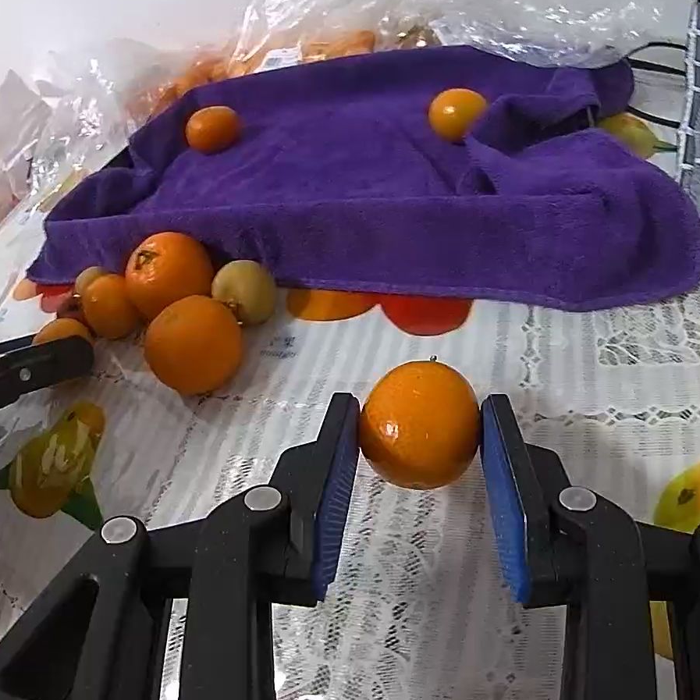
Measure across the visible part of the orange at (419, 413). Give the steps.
Actual span ≈ 3.2 cm
Opposite edges: (417, 489), (422, 360)
Span in the image = √((422 - 417)² + (489 - 360)²) = 129 px
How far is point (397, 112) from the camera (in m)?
0.319
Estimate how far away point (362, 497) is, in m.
0.135
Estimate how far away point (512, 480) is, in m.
0.082
